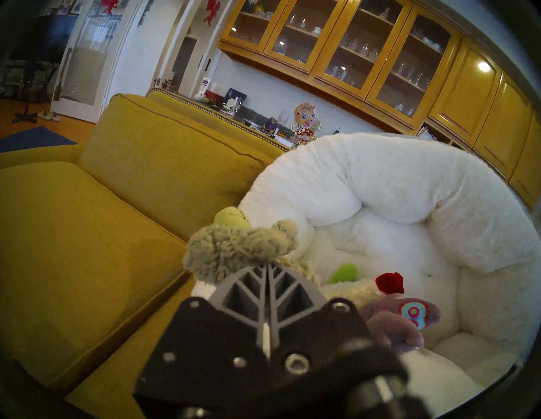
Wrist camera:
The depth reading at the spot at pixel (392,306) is 20 centimeters.
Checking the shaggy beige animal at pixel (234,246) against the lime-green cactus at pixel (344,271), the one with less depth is the shaggy beige animal.
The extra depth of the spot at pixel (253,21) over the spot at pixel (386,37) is 23 centimeters.
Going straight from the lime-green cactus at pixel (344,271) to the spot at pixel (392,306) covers 14 centimeters.
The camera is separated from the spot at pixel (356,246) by 37 centimeters.
